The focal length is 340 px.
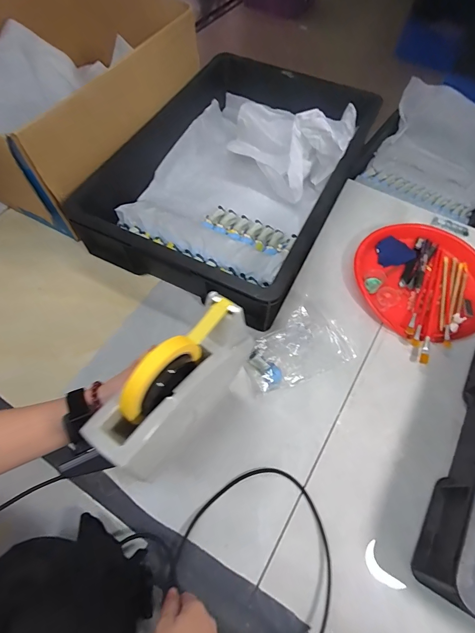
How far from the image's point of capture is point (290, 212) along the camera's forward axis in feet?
2.335

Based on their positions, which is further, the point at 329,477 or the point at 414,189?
the point at 414,189

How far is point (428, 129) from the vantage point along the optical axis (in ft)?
3.636

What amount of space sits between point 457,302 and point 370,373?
0.724ft

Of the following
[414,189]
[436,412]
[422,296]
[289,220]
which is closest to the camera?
[436,412]

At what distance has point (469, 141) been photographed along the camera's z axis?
1.072m

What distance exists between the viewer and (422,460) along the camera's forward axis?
19.84 inches

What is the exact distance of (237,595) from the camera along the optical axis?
0.432 metres

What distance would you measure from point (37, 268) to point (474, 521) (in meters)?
0.755

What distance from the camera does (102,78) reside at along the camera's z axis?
0.552m

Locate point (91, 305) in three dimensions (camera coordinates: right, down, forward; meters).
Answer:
(-0.269, -0.020, 0.625)

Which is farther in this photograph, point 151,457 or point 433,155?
point 433,155

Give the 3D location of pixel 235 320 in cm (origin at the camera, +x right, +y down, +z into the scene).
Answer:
(-0.2, 0.5, 39.8)

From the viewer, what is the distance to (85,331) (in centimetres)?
60.8

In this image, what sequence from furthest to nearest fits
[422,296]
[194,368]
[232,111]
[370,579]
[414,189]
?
[414,189], [232,111], [422,296], [370,579], [194,368]

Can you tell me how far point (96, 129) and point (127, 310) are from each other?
12.02 inches

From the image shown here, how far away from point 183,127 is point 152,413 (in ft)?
2.239

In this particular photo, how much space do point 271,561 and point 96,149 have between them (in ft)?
2.282

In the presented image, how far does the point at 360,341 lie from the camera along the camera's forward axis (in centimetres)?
59.4

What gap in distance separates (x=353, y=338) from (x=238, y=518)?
0.340 metres

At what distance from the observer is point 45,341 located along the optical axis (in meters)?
0.595

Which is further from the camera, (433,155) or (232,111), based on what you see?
(433,155)

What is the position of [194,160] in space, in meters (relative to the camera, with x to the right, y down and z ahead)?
(-0.098, -0.361, 0.783)
